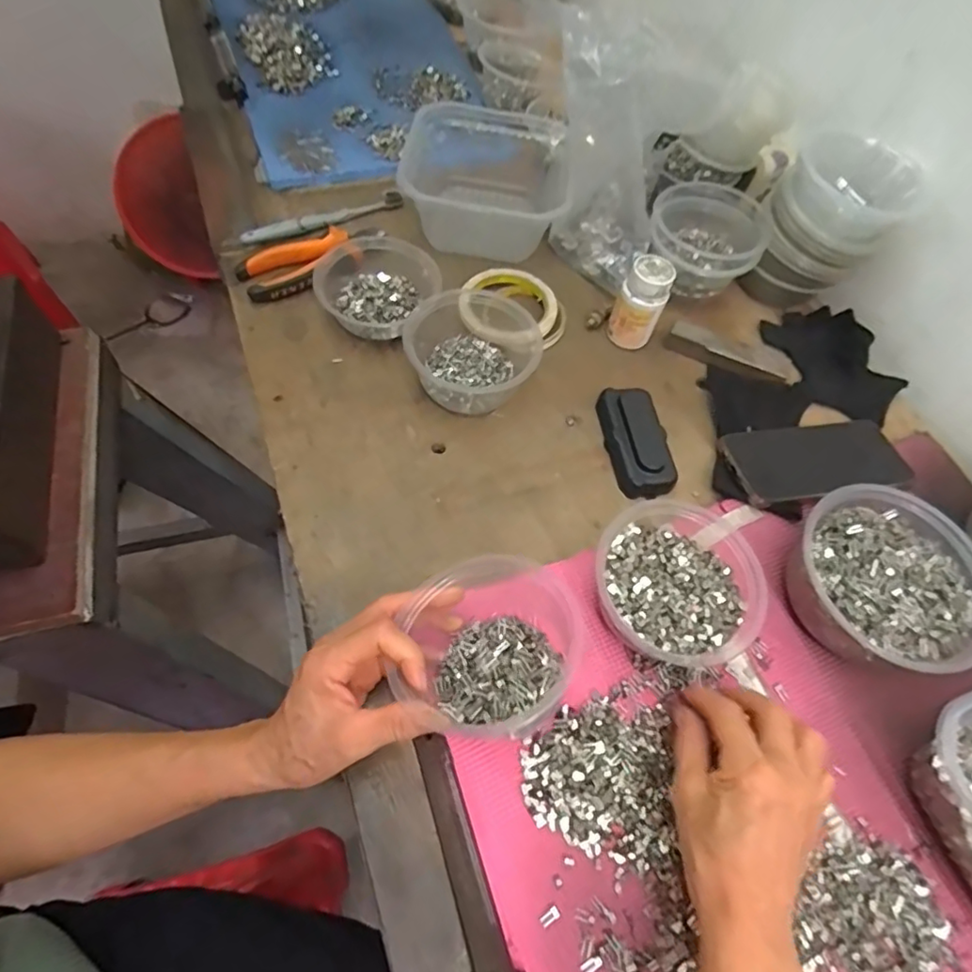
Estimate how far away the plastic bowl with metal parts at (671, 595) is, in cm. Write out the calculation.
Edge pixels: (596, 586), (767, 586)
Real span ≈ 12.4 cm
Span in the image = 767 - 596 = 171 px
Focal length ≈ 580 px
Depth = focal length · real span / span in the image = 580 · 12.4 / 171 = 42.1 cm
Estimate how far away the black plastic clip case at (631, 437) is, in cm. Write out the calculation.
Edge pixels: (618, 388), (651, 499)
Real span ≈ 10.2 cm
Span in the image = √((651 - 618)² + (499 - 388)²) = 116 px
Depth = focal length · real span / span in the image = 580 · 10.2 / 116 = 51.0 cm
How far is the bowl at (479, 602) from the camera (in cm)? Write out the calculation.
Edge pixels: (387, 672), (573, 672)
Real span ≈ 12.0 cm
Span in the image = 573 - 387 = 186 px
Depth = focal length · real span / span in the image = 580 · 12.0 / 186 = 37.4 cm
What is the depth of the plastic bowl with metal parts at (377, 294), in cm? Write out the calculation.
Edge pixels: (416, 246), (342, 327)
Real span ≈ 10.6 cm
Span in the image = √((416 - 342)² + (327 - 246)²) = 110 px
Depth = focal length · real span / span in the image = 580 · 10.6 / 110 = 55.9 cm
